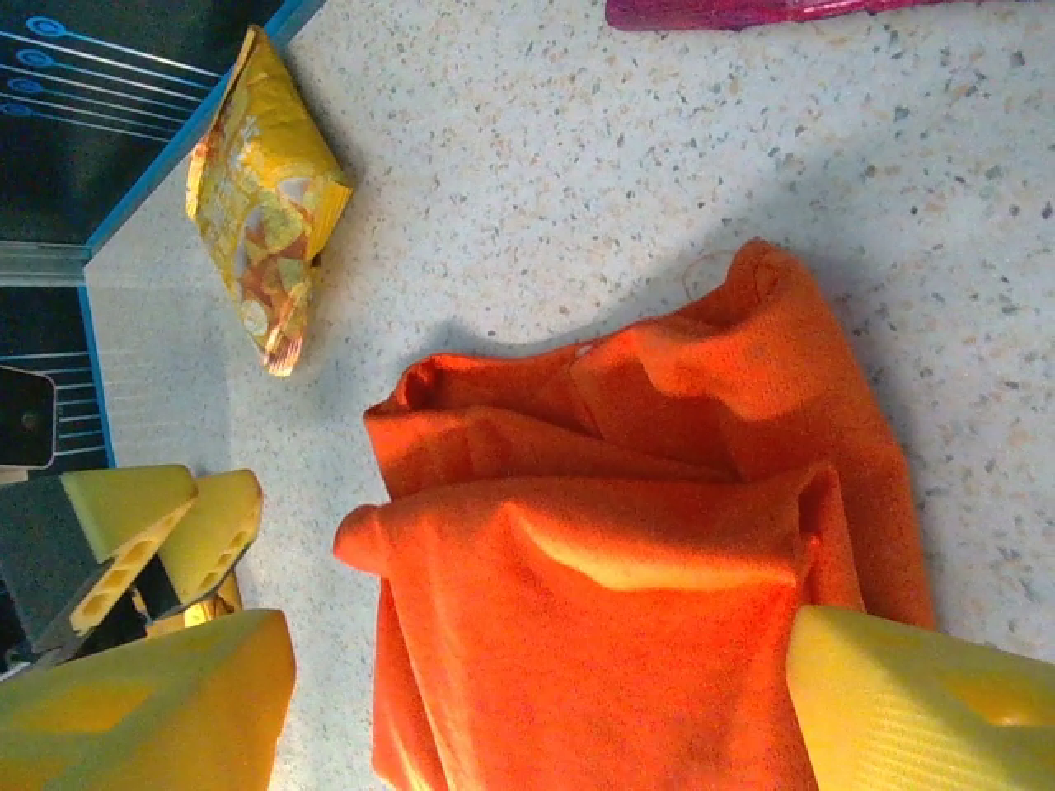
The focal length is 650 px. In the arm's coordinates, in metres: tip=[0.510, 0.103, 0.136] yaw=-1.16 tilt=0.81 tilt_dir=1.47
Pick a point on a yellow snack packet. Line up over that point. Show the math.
Yellow snack packet: at (269, 190)
Going straight down, the gripper lands at: (752, 531)
Error right in the image ≈ -0.265 m
Error up in the image ≈ 0.122 m
Image right, in the arm's axes = (cos(yaw), sin(yaw)) = (cos(-1.16), sin(-1.16)) = (0.399, -0.917)
Image up, in the arm's axes = (-sin(yaw), cos(yaw)) = (0.917, 0.399)
Move = error right · image right + error up · image up = -0.265 · (0.399, -0.917) + 0.122 · (0.917, 0.399) = (0.006, 0.292) m
Goal = tip + move = (0.510, 0.103) + (0.006, 0.292) = (0.516, 0.395) m
Length of the move = √(0.006² + 0.292²) = 0.292 m
Lined up already (within 0.02 m)? 0.292 ≥ 0.02, so no
